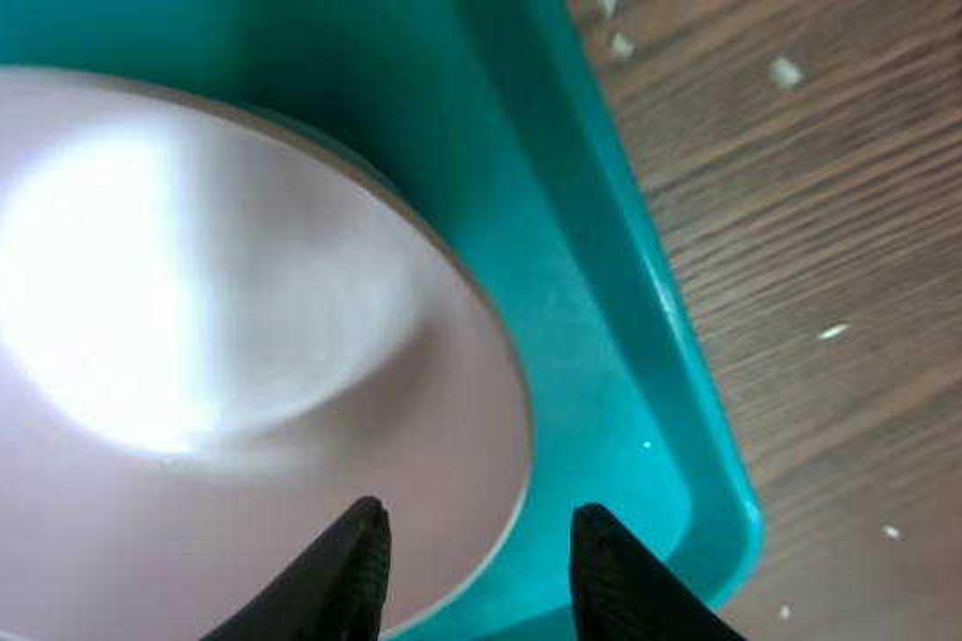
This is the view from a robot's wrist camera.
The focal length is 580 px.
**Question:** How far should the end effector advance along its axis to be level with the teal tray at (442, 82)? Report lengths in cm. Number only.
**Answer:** 4.8

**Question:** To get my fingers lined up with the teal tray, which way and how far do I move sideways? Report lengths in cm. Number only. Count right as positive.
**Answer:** -0.7

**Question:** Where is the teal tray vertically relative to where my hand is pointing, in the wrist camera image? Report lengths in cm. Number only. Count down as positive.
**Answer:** -6.5

